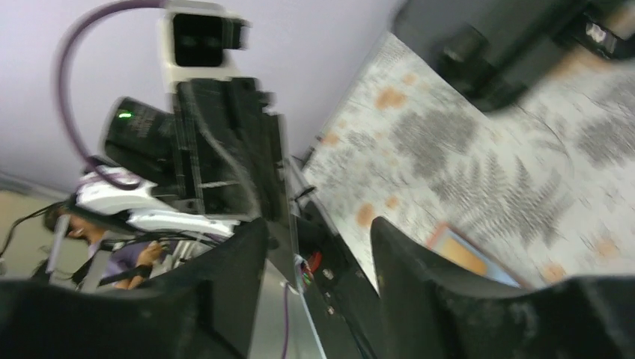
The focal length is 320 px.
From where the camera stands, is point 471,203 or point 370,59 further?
point 370,59

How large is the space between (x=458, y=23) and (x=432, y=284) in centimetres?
32.5

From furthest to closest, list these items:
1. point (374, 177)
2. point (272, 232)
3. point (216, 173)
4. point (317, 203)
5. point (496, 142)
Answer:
point (317, 203) > point (374, 177) > point (496, 142) > point (216, 173) > point (272, 232)

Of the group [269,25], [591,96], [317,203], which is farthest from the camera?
[269,25]

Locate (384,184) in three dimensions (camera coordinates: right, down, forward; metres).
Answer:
(0.097, 0.002, 0.491)

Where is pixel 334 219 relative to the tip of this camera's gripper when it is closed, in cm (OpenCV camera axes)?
(2.5, 4.5, 41.6)

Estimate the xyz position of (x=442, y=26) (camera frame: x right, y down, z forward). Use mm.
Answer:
(129, -166, 340)

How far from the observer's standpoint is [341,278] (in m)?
0.49

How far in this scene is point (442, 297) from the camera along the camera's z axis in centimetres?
6.7

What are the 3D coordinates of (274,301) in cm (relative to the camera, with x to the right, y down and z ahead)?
(-8.8, 22.6, 61.8)

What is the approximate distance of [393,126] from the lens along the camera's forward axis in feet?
1.73

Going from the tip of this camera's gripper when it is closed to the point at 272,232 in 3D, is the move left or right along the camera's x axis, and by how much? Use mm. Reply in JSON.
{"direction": "left", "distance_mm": 26}

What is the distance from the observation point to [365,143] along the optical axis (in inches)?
22.49

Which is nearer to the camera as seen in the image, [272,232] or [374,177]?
[272,232]

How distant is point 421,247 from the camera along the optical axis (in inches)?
4.02

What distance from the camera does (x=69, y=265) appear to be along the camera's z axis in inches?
28.61

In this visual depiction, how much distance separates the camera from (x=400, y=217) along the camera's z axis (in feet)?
1.45

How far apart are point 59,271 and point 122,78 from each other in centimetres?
45.1

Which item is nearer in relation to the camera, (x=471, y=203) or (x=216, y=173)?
(x=216, y=173)

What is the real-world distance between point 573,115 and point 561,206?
0.09 metres

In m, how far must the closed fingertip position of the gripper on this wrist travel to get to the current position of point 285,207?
0.03

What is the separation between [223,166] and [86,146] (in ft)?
1.99

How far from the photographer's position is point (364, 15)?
2.352 feet

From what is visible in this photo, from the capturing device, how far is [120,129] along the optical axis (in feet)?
0.91

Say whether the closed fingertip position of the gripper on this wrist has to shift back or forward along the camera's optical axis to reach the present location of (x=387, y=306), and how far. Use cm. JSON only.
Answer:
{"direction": "back", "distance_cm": 2.3}

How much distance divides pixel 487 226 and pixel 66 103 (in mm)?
751

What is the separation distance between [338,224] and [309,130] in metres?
0.34
